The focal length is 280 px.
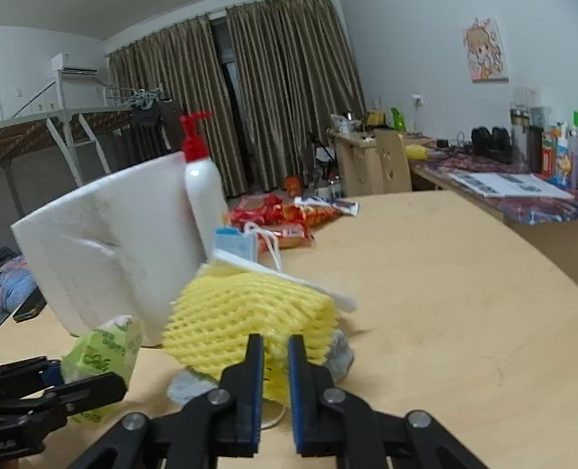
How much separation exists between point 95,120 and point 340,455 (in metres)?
3.065

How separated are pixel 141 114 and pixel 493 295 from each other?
313.1 cm

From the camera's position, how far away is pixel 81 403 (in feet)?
0.323

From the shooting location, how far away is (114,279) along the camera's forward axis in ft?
0.659

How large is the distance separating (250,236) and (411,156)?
820mm

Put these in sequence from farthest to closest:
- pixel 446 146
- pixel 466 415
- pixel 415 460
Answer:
pixel 446 146 > pixel 466 415 > pixel 415 460

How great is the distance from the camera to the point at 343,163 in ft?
8.140

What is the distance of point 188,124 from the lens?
275mm

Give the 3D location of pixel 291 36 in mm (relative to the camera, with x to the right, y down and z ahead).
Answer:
(66, -2599, 2971)

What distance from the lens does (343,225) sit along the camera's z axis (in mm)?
440

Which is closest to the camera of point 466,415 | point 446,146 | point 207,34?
point 466,415

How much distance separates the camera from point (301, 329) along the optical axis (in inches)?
4.61

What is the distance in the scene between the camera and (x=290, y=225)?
1.356ft

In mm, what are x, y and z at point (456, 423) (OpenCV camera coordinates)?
(110, 114, 123)

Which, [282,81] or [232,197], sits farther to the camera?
[232,197]

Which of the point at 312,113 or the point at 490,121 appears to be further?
the point at 312,113

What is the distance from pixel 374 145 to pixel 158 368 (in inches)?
64.04

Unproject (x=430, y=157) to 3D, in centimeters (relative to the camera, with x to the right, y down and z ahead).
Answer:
(52.2, -29.9, 91.7)

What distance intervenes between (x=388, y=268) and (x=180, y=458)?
298 mm

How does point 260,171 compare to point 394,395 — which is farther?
point 260,171

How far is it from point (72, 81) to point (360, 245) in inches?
158.23

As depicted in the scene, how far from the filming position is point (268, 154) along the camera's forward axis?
141.51 inches

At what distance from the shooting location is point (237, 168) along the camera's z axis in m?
3.688
